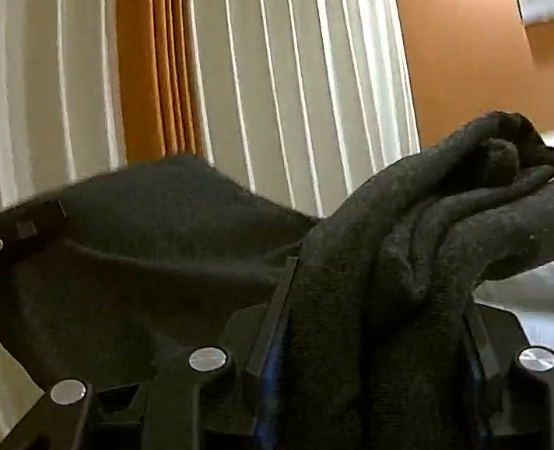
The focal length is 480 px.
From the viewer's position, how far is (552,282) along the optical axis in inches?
48.43

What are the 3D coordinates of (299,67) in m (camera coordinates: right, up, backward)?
(0.083, 0.652, -1.905)

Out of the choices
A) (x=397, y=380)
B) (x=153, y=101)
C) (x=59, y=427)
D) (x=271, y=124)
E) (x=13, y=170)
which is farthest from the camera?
(x=271, y=124)

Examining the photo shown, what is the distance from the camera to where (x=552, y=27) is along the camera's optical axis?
1.839 metres

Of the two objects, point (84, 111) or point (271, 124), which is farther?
point (271, 124)

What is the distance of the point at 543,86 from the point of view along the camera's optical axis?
76.68 inches

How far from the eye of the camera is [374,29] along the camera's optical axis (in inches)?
90.30

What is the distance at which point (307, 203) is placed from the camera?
1931 millimetres

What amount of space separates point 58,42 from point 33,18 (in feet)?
0.361

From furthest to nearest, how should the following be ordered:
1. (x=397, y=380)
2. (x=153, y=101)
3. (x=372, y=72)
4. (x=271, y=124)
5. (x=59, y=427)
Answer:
(x=372, y=72)
(x=271, y=124)
(x=153, y=101)
(x=397, y=380)
(x=59, y=427)

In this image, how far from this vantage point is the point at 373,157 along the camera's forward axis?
2.259 meters

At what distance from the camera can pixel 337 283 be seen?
0.346ft

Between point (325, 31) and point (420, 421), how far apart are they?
2.137m

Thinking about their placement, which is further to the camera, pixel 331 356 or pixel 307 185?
pixel 307 185

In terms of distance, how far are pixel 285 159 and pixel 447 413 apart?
1.782 m

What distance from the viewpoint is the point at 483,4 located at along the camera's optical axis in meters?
2.075

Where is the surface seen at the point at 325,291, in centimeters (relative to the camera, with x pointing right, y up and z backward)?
(1.1, -1.5, -10.6)

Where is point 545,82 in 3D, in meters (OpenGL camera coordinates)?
(1.272, 0.661, -1.937)

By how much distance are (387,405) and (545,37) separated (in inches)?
93.04

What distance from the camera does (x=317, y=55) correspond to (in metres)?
1.992

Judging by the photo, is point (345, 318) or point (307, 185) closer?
point (345, 318)

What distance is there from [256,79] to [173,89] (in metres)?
0.391
